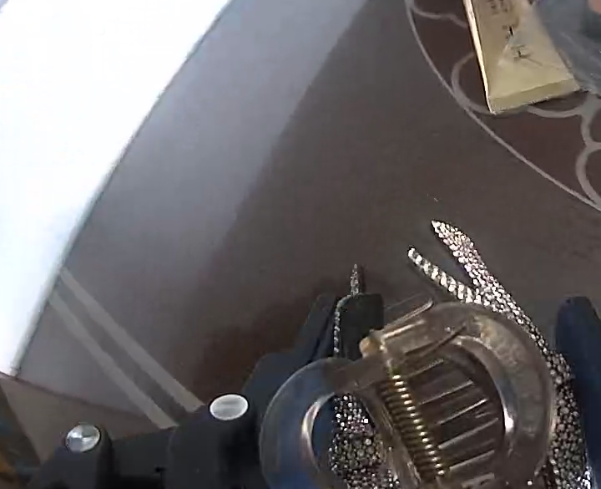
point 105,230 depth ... 22.6 cm.
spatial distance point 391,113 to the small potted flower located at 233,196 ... Small potted flower not found.
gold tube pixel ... 508,22
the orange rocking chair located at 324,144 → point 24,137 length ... No orange rocking chair in view.
